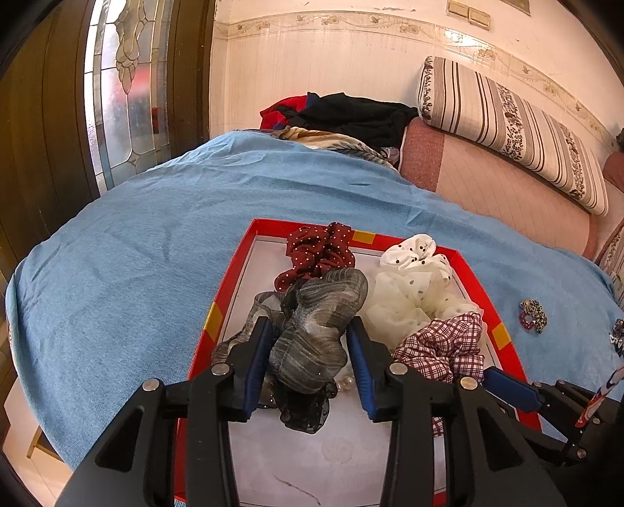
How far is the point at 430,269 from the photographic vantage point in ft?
0.669

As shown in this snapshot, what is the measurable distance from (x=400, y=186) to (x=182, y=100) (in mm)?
919

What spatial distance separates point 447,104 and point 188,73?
970mm

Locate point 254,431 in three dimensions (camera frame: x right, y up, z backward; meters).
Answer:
(-0.035, -0.107, -0.121)

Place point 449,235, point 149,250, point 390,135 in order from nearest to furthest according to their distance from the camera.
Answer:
point 149,250 → point 449,235 → point 390,135

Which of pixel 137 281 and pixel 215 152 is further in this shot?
pixel 215 152

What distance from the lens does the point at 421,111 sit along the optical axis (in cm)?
47.6

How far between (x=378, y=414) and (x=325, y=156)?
1.772 ft

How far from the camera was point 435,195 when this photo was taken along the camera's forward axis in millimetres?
518

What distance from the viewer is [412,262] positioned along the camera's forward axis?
0.215 meters

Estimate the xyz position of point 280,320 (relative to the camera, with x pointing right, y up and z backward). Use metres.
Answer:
(-0.015, -0.030, -0.119)

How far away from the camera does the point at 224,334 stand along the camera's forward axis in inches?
6.74

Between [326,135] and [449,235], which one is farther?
[326,135]

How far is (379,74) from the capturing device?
2.104 feet

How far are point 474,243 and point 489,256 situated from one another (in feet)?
0.135

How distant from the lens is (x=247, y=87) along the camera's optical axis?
844 millimetres

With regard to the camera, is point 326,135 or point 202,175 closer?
point 202,175

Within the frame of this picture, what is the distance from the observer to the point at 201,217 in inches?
12.01

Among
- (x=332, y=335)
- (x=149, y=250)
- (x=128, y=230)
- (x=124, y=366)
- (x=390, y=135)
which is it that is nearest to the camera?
(x=332, y=335)

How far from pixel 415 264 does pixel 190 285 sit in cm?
21.6

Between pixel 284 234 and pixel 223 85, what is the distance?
1.061 meters

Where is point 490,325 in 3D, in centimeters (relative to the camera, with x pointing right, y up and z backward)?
(19.0, -6.8, -19.3)

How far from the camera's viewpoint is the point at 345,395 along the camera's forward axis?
146mm
